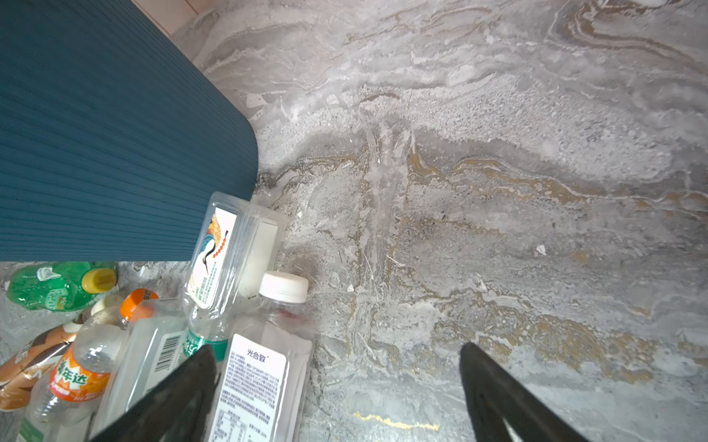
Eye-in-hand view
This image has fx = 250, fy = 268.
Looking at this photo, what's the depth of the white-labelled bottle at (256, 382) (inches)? 7.4 in
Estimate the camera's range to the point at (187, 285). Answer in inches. 8.3 in
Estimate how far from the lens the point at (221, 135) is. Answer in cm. 23.8 cm
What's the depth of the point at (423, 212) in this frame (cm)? 20.7 cm
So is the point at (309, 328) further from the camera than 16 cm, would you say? Yes
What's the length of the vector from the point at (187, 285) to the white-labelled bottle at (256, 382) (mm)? 95 mm
